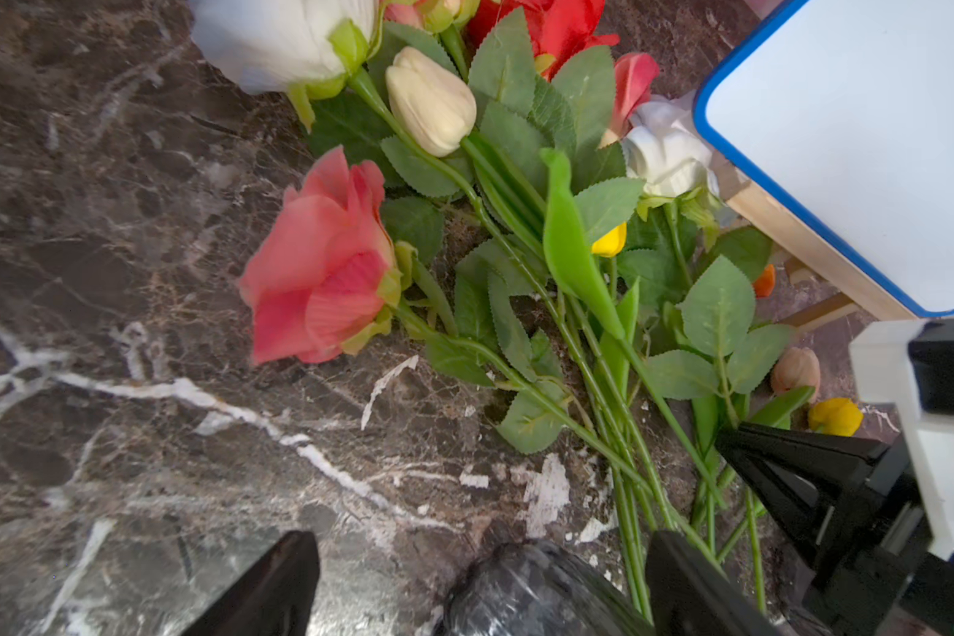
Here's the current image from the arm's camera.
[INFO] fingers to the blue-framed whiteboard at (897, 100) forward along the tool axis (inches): 5.4
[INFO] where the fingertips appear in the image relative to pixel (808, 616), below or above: above
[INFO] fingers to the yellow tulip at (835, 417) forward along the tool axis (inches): 9.1
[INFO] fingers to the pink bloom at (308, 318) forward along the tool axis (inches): 2.3
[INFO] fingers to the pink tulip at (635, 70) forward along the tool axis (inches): 7.1
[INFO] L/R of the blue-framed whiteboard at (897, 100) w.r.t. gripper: right
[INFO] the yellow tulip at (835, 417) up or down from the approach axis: down
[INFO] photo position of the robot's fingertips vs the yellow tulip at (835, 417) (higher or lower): lower
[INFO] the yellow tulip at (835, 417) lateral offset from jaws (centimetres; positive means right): +32.0
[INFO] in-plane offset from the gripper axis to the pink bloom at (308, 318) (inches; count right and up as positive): [-2.2, +1.1]
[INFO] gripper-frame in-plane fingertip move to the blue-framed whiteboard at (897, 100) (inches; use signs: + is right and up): [+7.1, +3.4]
